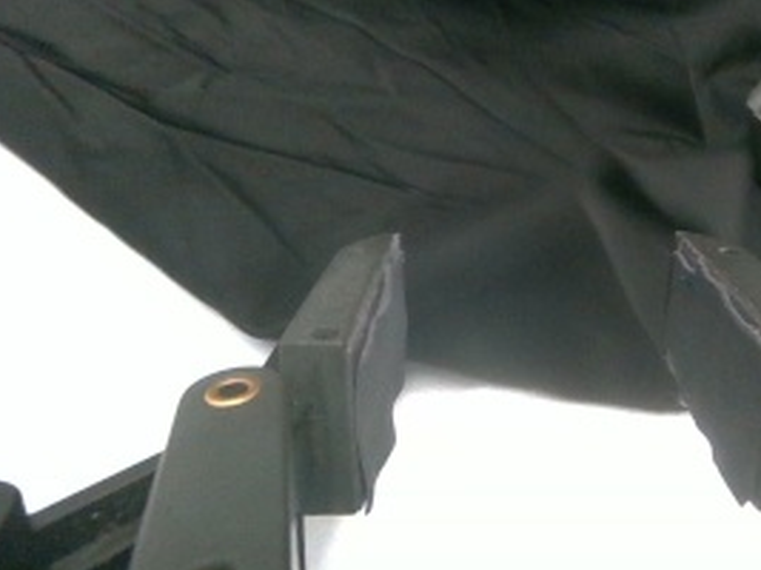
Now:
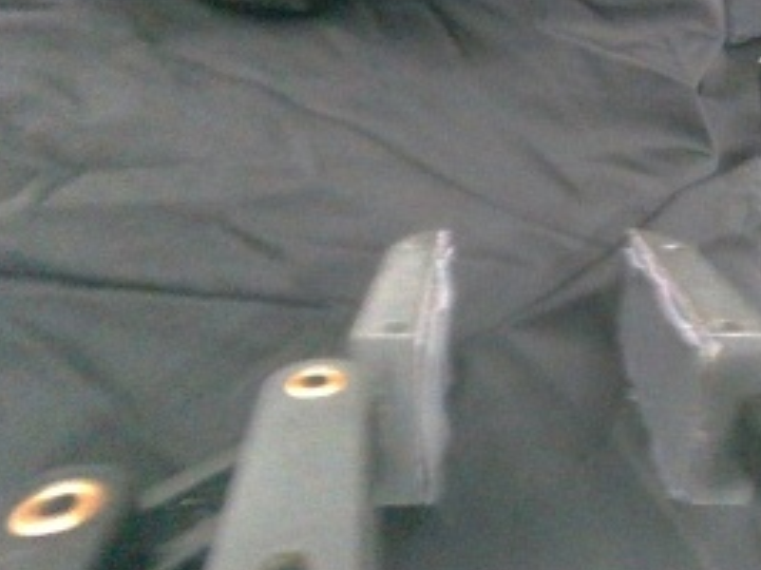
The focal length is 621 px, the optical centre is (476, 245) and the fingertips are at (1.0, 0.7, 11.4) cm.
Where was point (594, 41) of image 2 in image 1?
[615, 26]
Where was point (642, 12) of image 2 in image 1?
[658, 8]
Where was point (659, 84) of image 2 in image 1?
[663, 62]
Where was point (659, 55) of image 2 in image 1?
[666, 41]
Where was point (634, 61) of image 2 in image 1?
[644, 43]
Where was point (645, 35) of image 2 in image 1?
[657, 26]
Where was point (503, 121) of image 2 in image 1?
[534, 76]
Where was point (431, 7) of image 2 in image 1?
out of view
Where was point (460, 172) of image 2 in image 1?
[501, 110]
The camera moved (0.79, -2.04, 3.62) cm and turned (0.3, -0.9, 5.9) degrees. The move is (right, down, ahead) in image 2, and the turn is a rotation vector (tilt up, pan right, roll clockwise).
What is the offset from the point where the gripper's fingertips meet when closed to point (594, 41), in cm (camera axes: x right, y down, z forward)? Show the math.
Match in image 1: (615, 26)
Lens distortion: small
Without the rotation = (615, 26) rotated by (-0.3, 0.9, -5.9) degrees = (602, 15)
Parallax in y = 15 - 41 = -26 px
Pixels from centre = 15 - 245 = -230 px
Depth = (focal length · move down - pixels from centre · move ahead) / parallax = (621 · (-2.04) - (-230) · 3.62) / (-26) = (-1266.84 - (-832.6)) / (-26) = -434.24 / (-26) = 16.7 cm
Right of the camera = (x - centre x) · depth / focal length = (594 - 476) · 16.7 / 621 = 3.2 cm
Down from the camera = (y - centre y) · depth / focal length = (41 - 245) · 16.7 / 621 = -5.5 cm
From the fingertips = (right, down, depth) - fingertips = (3.2, -5.5, 16.7) - (1.0, 0.7, 11.4) = (2.2, -6.2, 5.3) cm
Between the fingers? no
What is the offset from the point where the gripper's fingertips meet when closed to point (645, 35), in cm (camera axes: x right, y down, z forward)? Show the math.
Match in image 1: (657, 26)
Lens distortion: small
Without the rotation = (657, 26) rotated by (-0.3, 0.9, -5.9) degrees = (644, 11)
Parallax in y = 11 - 35 = -24 px
Pixels from centre = 11 - 245 = -234 px
Depth = (focal length · move down - pixels from centre · move ahead) / parallax = (621 · (-2.04) - (-234) · 3.62) / (-24) = (-1266.84 - (-847.08)) / (-24) = -419.76 / (-24) = 17.5 cm
Right of the camera = (x - centre x) · depth / focal length = (645 - 476) · 17.5 / 621 = 4.8 cm
Down from the camera = (y - centre y) · depth / focal length = (35 - 245) · 17.5 / 621 = -5.9 cm
From the fingertips = (right, down, depth) - fingertips = (4.8, -5.9, 17.5) - (1.0, 0.7, 11.4) = (3.8, -6.6, 6.1) cm
Between the fingers? no
